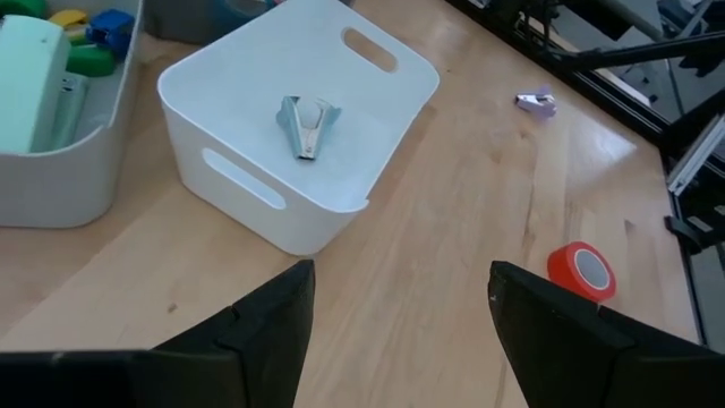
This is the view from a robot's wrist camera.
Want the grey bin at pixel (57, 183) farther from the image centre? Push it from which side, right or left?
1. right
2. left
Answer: 1
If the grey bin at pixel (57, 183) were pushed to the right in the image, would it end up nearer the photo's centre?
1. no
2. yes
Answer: 2
